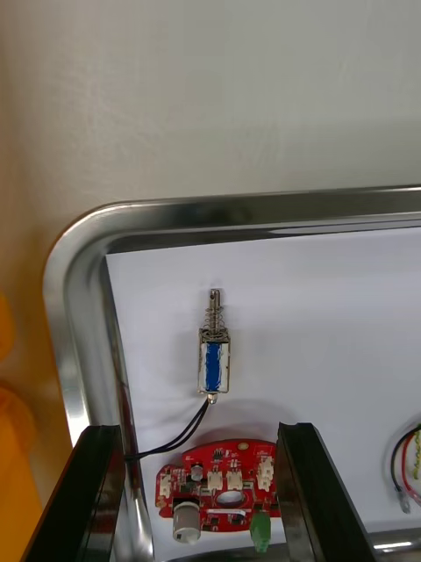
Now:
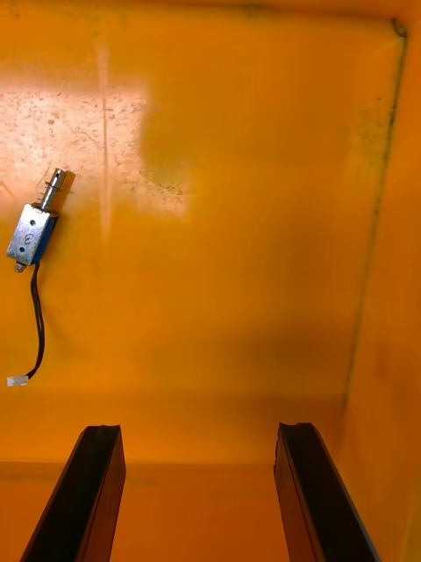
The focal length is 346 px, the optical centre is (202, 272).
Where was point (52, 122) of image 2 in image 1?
out of view
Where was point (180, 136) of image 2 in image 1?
out of view
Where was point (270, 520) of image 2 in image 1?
out of view
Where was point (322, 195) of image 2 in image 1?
out of view
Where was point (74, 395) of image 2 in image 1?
out of view
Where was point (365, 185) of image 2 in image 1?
out of view
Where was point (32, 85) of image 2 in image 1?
out of view
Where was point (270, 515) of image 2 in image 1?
out of view
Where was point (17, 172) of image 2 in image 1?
out of view
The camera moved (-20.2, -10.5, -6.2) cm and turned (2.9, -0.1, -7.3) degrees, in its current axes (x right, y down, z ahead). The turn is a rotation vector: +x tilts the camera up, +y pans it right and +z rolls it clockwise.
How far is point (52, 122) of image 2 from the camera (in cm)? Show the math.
In image 1: out of view, so can't triangulate
Estimated depth ≈ 17.7 cm
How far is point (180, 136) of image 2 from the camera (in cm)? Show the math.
In image 1: out of view, so can't triangulate
Estimated depth ≈ 18.1 cm
